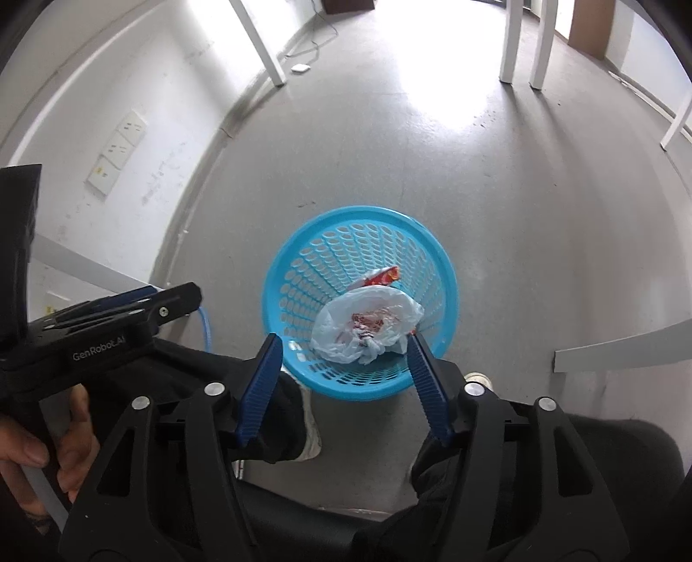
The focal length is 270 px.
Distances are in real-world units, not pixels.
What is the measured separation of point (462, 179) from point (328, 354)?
56.6 cm

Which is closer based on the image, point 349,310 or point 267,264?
point 349,310

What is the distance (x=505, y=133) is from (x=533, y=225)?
35.0 centimetres

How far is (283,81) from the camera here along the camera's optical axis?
982 millimetres

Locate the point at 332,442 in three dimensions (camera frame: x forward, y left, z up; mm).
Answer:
(502, 25, -375)

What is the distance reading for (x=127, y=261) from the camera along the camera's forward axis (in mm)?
600

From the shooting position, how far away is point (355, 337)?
1.421 ft

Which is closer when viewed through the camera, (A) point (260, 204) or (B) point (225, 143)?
(A) point (260, 204)

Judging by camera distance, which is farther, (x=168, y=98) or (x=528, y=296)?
(x=168, y=98)

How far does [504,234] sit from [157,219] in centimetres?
101.3

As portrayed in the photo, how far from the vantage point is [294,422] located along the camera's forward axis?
39.8cm

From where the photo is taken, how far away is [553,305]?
1.588 feet

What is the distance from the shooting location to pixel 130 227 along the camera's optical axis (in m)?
0.60

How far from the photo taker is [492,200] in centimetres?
60.4

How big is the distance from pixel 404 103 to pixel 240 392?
39.10 inches

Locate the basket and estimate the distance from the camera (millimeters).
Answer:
(303, 268), 436 millimeters

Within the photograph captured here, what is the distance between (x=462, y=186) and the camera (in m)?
0.64

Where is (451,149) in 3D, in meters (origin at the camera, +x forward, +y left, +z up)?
(0.683, -0.319, 0.367)
